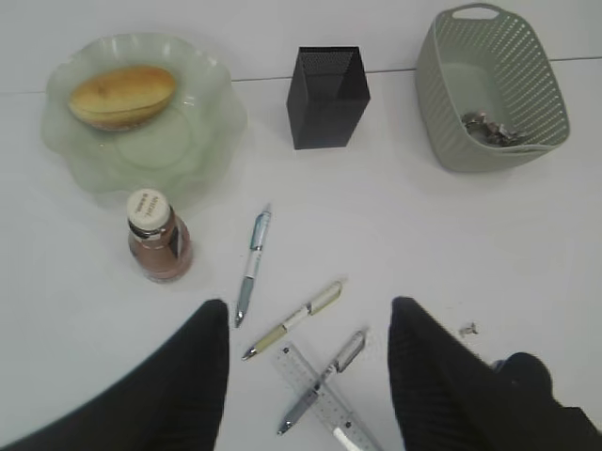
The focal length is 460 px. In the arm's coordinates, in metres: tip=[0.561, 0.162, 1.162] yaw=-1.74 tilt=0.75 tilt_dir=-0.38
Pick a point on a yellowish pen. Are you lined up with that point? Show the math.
Yellowish pen: pixel (326, 296)
Spot straight below the gripper: (231, 371)
Offset right in the image ≈ 0.102 m
Offset up in the image ≈ 0.081 m
Image right, in the arm's axes = (cos(yaw), sin(yaw)) = (cos(-1.74), sin(-1.74)) = (-0.168, -0.986)
Image up, in the arm's axes = (-sin(yaw), cos(yaw)) = (0.986, -0.168)
Move = offset right * image right + offset up * image up = 0.102 * (-0.168, -0.986) + 0.081 * (0.986, -0.168) = (0.063, -0.114) m
Target = tip + move = (0.561, 0.162) + (0.063, -0.114) = (0.624, 0.048) m
Distance to move = sqrt(0.063^2 + (-0.114)^2) = 0.130 m
Lined up (within 0.02 m)? 0.130 >= 0.02, so no
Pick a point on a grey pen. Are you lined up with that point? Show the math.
Grey pen: pixel (261, 221)
Spot straight below the gripper: (231, 371)
Offset right in the image ≈ 0.024 m
Offset up in the image ≈ 0.166 m
Image right, in the arm's axes = (cos(yaw), sin(yaw)) = (cos(-1.74), sin(-1.74)) = (-0.168, -0.986)
Image up, in the arm's axes = (-sin(yaw), cos(yaw)) = (0.986, -0.168)
Move = offset right * image right + offset up * image up = 0.024 * (-0.168, -0.986) + 0.166 * (0.986, -0.168) = (0.160, -0.052) m
Target = tip + move = (0.561, 0.162) + (0.160, -0.052) = (0.721, 0.110) m
Distance to move = sqrt(0.160^2 + (-0.052)^2) = 0.168 m
Lined up (within 0.02 m)? 0.168 >= 0.02, so no
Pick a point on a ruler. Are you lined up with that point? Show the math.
Ruler: pixel (337, 418)
Spot straight below the gripper: (231, 371)
Offset right in the image ≈ 0.113 m
Offset up in the image ≈ -0.045 m
Image right, in the arm's axes = (cos(yaw), sin(yaw)) = (cos(-1.74), sin(-1.74)) = (-0.168, -0.986)
Image up, in the arm's axes = (-sin(yaw), cos(yaw)) = (0.986, -0.168)
Move = offset right * image right + offset up * image up = 0.113 * (-0.168, -0.986) + (-0.045) * (0.986, -0.168) = (-0.063, -0.104) m
Target = tip + move = (0.561, 0.162) + (-0.063, -0.104) = (0.498, 0.058) m
Distance to move = sqrt((-0.063)^2 + (-0.104)^2) = 0.122 m
Lined up (within 0.02 m)? 0.122 >= 0.02, so no
